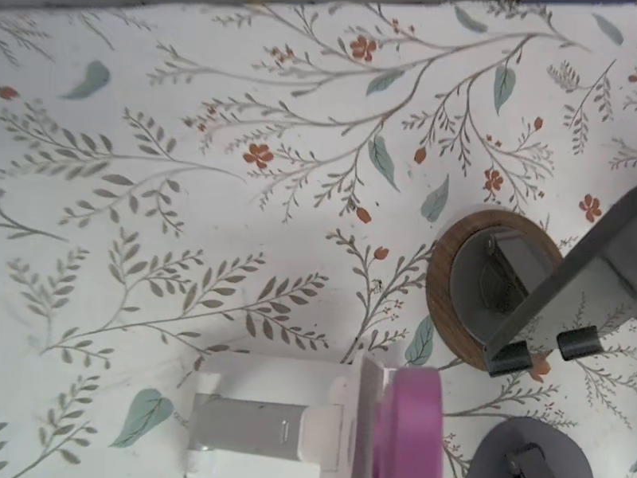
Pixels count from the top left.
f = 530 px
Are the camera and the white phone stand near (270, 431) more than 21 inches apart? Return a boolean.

False

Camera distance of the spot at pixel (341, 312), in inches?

11.9 inches, roughly.

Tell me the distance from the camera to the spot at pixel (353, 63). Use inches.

I'd estimate 13.5 inches.

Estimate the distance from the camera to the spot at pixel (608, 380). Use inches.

Roughly 11.9 inches.

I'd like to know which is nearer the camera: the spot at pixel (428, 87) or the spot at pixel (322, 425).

Pretty sure it's the spot at pixel (322, 425).

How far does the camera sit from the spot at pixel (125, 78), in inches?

Around 12.8 inches.

